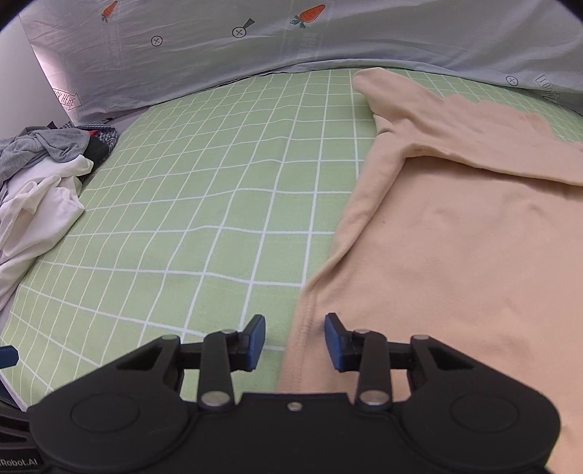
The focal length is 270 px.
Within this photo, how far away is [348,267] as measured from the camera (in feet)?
0.64

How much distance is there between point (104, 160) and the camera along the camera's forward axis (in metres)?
0.40

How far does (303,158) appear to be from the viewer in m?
0.28

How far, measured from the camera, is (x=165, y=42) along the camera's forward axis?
0.41m

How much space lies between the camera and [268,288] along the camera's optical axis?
19.4cm

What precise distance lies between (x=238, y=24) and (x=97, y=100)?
481 millimetres

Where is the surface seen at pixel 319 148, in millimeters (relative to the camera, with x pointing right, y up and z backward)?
(24, 115, -285)

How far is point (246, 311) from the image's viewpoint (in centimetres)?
18.6

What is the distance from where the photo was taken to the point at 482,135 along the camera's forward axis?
0.819 feet

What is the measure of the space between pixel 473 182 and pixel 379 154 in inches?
3.84

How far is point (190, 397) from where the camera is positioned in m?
0.14

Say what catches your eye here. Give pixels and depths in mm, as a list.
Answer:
- green checked sheet (218, 199): 259 mm

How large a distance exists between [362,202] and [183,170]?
0.23 meters

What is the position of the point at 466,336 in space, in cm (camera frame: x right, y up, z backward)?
(10.3, -5.1, -13.7)

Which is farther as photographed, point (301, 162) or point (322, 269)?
point (301, 162)

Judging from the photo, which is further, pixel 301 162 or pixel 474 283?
pixel 301 162

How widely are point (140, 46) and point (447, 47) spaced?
67.2 cm
